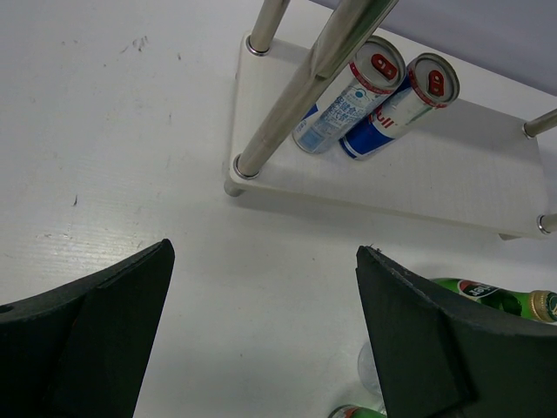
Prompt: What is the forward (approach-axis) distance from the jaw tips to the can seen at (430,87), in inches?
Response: Around 7.6 in forward.

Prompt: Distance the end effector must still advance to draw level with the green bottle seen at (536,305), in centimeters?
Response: Around 4.7 cm forward.

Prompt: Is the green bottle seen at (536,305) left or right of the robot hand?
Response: Right.

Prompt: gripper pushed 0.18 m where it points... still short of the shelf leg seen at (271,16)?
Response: yes

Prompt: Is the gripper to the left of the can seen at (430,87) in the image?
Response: yes

